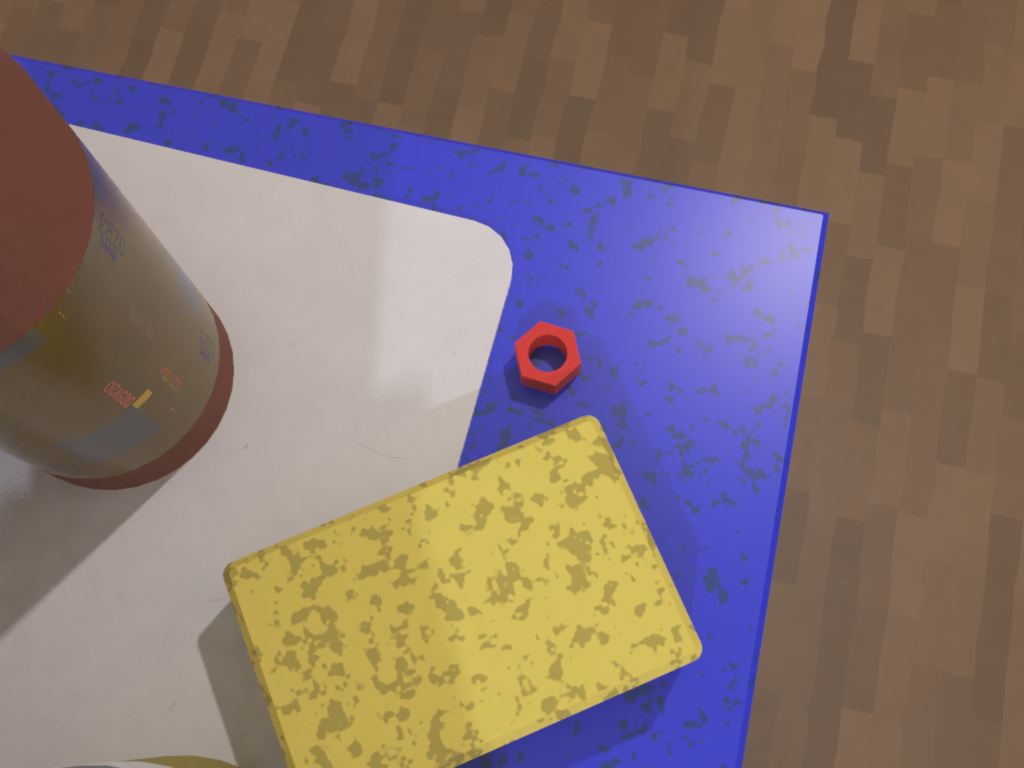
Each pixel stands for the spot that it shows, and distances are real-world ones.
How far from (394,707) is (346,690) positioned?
1.2 centimetres

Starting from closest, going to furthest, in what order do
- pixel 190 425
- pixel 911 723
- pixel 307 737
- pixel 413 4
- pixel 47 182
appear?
pixel 47 182 → pixel 307 737 → pixel 190 425 → pixel 911 723 → pixel 413 4

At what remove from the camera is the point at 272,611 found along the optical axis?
0.258m

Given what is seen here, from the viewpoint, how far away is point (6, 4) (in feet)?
3.930

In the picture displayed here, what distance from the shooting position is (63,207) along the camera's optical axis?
19.3 centimetres

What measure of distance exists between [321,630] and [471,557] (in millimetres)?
38

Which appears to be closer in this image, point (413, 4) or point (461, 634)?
point (461, 634)

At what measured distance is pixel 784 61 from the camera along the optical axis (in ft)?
3.808

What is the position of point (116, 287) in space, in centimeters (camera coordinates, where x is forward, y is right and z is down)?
(21.9, -7.8, -1.9)

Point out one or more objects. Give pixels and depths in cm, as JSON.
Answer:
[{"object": "nut", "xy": [557, 340], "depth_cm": 29.9}]

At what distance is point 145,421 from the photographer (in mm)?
259

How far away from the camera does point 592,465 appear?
266 mm

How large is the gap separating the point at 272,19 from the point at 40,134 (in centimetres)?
107.1

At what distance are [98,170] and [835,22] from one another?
110.0 centimetres

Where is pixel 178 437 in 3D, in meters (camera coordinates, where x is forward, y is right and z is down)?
(0.280, -0.084, 0.013)

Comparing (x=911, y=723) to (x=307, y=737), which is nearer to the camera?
(x=307, y=737)

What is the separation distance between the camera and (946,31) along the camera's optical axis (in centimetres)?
116.7

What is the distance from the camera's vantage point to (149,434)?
0.266 metres
